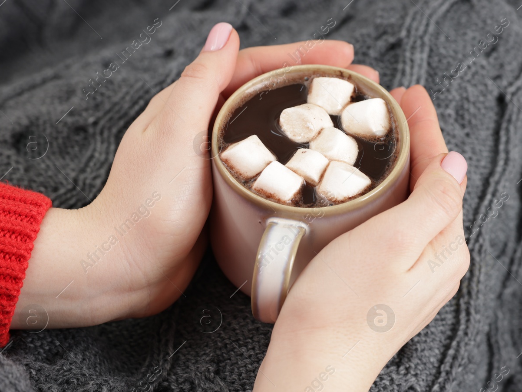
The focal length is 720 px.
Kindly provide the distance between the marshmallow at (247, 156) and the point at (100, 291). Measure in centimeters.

10.2

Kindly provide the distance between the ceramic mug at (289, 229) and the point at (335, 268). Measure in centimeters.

2.8

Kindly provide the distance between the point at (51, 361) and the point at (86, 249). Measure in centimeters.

5.8

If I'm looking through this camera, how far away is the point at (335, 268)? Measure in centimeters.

31.5

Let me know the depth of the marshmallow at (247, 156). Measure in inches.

12.7

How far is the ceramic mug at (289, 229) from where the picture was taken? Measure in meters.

0.305

